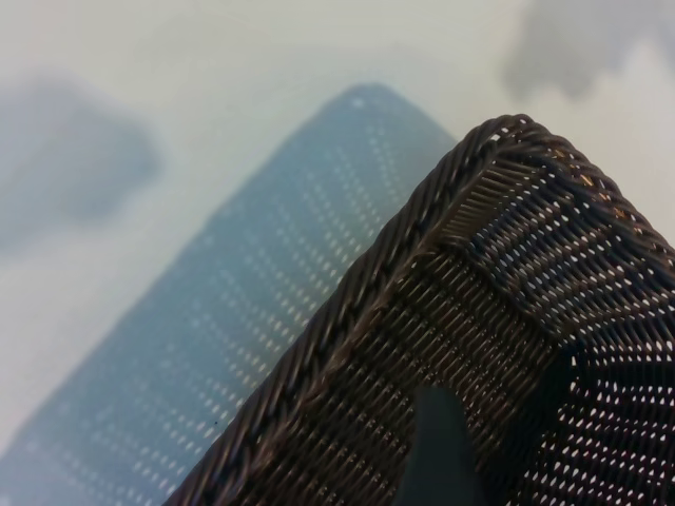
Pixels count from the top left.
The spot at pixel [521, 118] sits 7.3 inches from the camera.
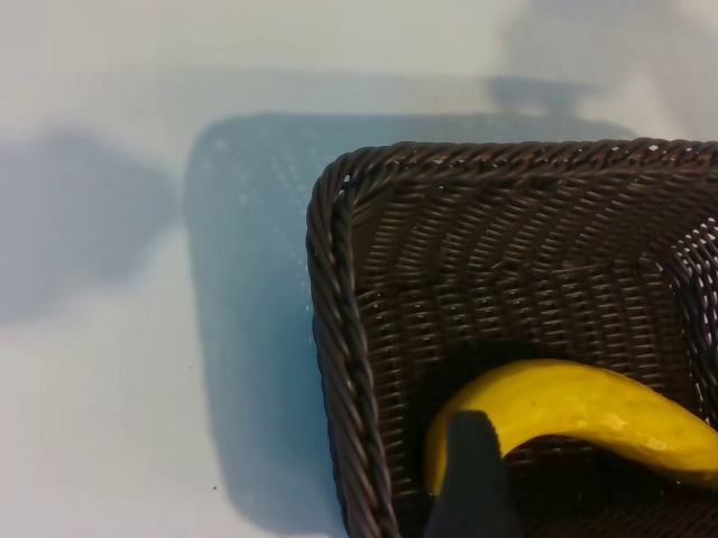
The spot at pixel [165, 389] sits 7.2 inches from the camera.
